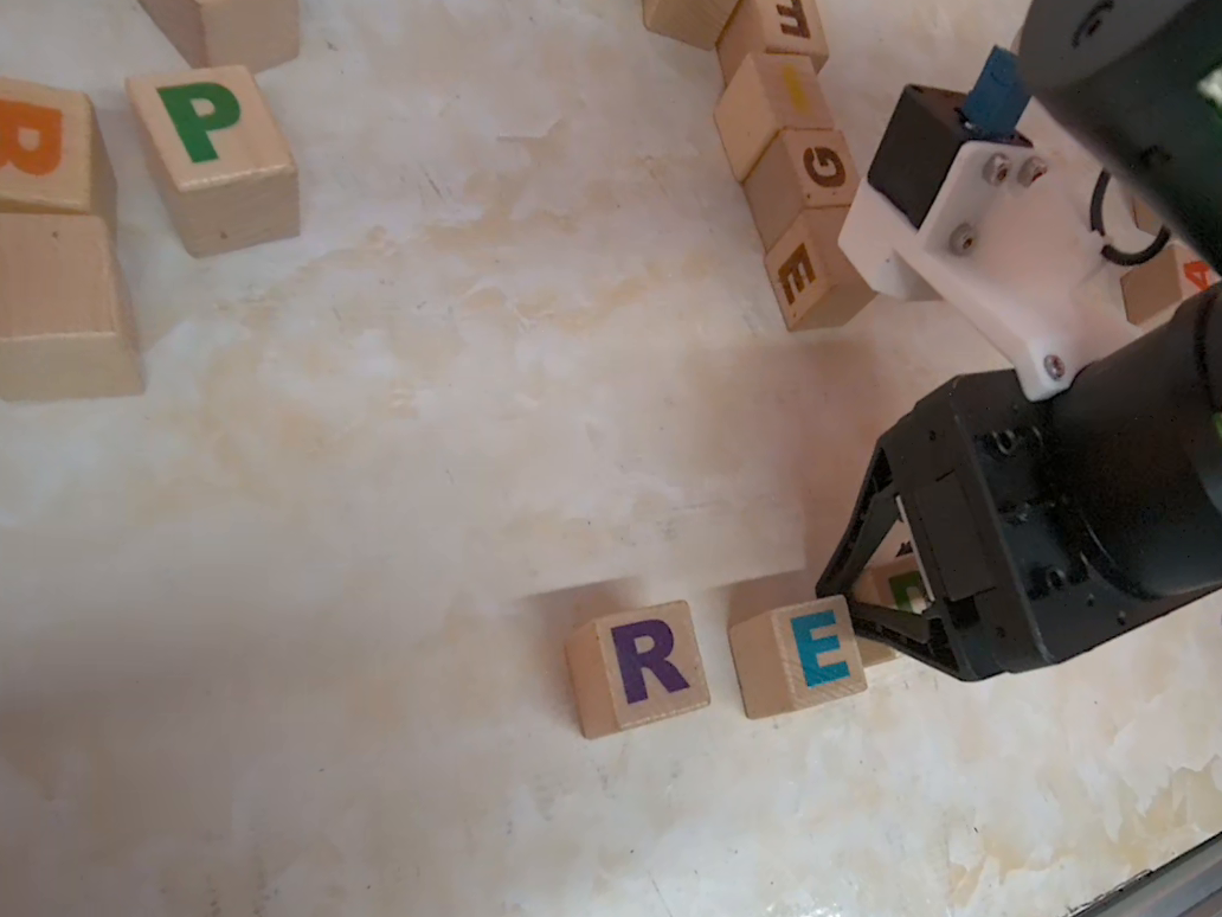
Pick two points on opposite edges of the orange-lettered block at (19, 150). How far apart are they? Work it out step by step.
Real size ≈ 3.0 cm
Opposite edges: (16, 211), (24, 82)
Size in the image = √((24 − 16)² + (211 − 82)²) = 129 px
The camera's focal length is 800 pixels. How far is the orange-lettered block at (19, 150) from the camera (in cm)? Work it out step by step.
Distance = focal length × real size / size in the image = 800 × 3.0 / 129 = 18.6 cm
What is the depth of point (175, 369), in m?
0.210
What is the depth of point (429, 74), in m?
0.263
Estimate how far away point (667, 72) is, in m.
0.307
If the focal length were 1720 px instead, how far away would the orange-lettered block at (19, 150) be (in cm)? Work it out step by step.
Distance = focal length × real size / size in the image = 1720 × 3.0 / 129 = 40.0 cm
